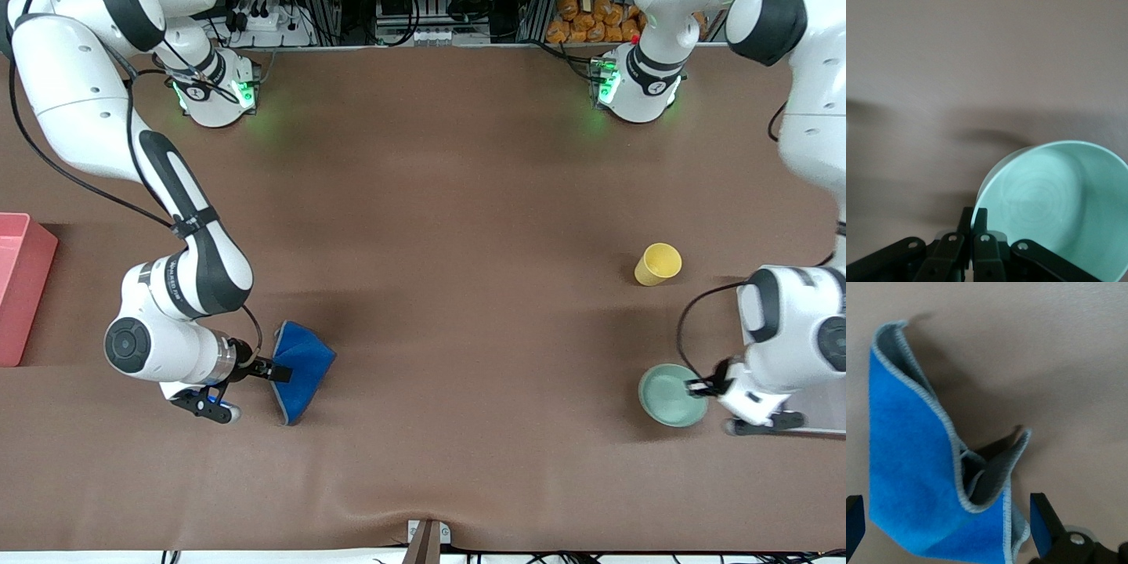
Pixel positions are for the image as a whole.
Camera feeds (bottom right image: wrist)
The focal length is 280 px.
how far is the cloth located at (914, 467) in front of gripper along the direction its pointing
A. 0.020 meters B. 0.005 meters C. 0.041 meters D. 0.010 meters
C

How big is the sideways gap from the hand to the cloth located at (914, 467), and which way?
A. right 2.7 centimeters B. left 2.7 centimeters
B

